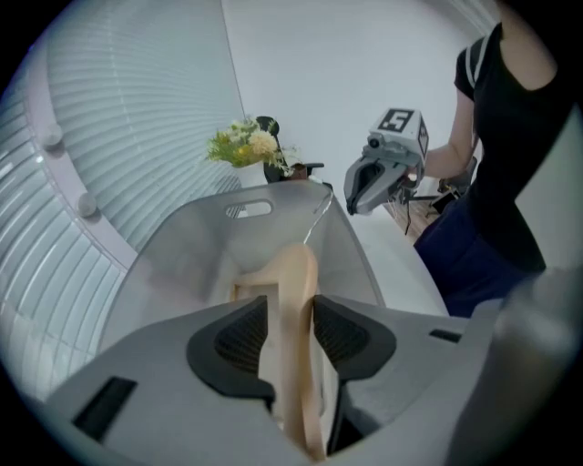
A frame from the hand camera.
The surface at (x=284, y=243) from the surface at (x=280, y=131), distance? 114.0 centimetres
Tell me the distance between the camera and the surface at (x=411, y=296). 24.8 centimetres
does the surface at (x=315, y=108) exceed 70 centimetres in distance from the camera
Return a boolean. true
Camera-wise, the surface at (x=206, y=278) or the surface at (x=345, y=140), which is closer? the surface at (x=206, y=278)
For the log: distance between the surface at (x=315, y=108) and the surface at (x=345, y=140)? 41.9 centimetres
